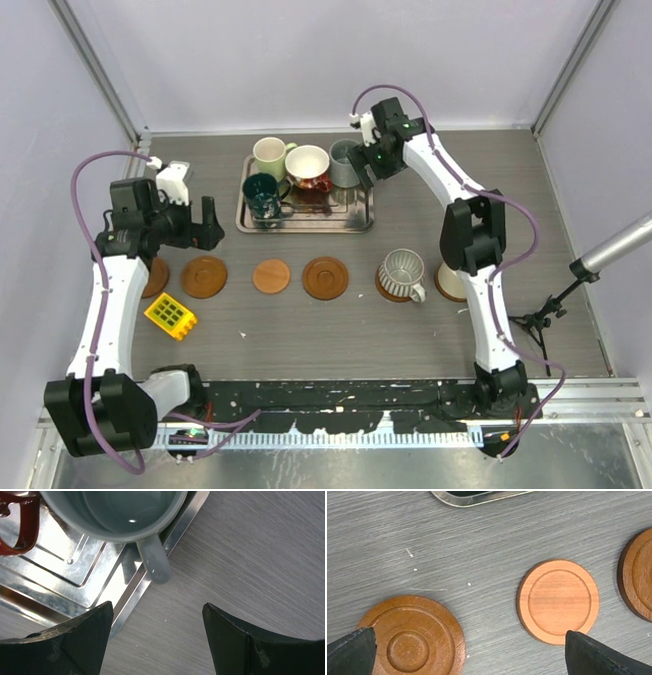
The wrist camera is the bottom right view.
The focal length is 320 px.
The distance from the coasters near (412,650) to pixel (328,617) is 86 mm.
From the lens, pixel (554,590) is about 342 mm away.
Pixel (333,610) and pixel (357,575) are 40 mm apart.
